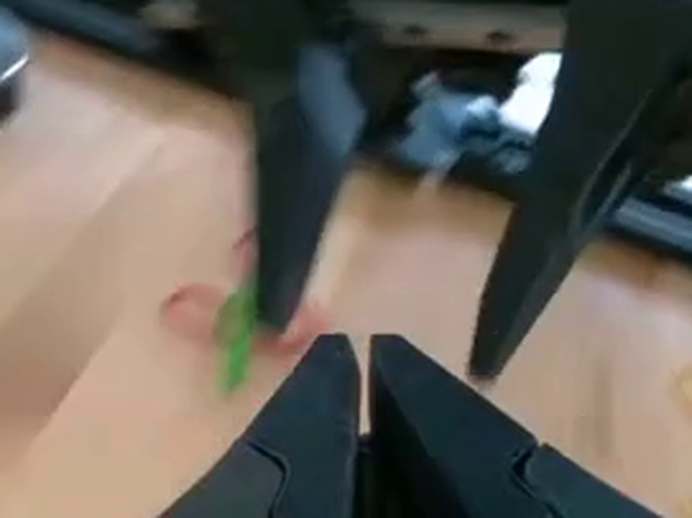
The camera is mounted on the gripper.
closer to viewer the spot at pixel 264,57 vs the spot at pixel 680,42: the spot at pixel 680,42
point-to-point distance the spot at pixel 3,488–the spot at pixel 557,218: 26.8 cm
farther object (the spot at pixel 3,488 | the spot at pixel 557,218): the spot at pixel 3,488
3D distance between the spot at pixel 151,238 and the spot at pixel 264,57: 28.8 cm
